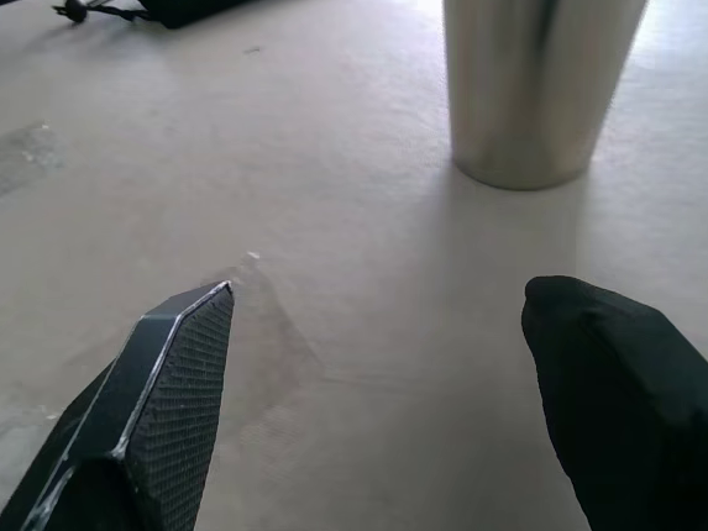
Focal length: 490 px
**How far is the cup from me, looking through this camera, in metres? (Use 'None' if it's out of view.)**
Around 0.130 m

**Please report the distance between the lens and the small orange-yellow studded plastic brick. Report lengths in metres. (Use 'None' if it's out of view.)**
None

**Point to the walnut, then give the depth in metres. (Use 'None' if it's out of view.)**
None

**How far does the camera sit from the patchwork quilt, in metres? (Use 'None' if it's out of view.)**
None

